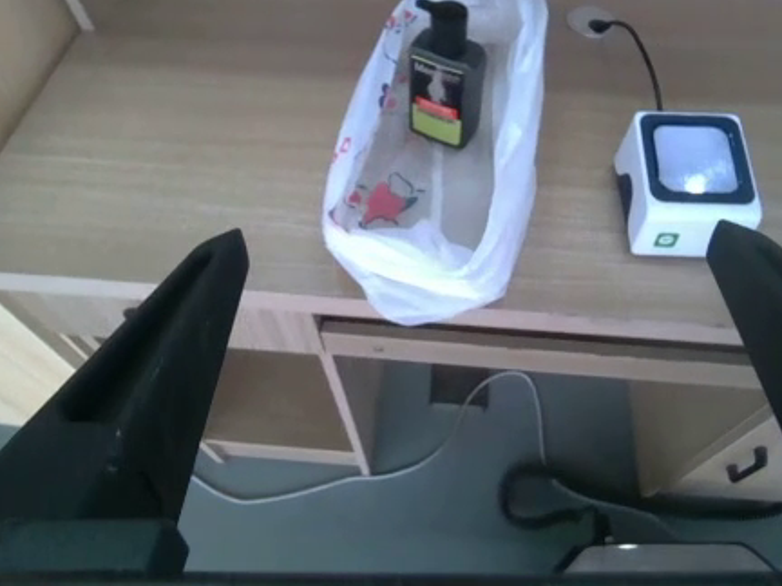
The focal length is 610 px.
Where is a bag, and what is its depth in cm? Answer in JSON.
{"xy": [426, 199], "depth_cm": 53.8}
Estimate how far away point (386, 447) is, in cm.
113.8
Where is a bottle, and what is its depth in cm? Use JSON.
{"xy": [446, 55], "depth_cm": 50.1}
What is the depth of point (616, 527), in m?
1.05
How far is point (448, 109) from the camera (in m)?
0.54
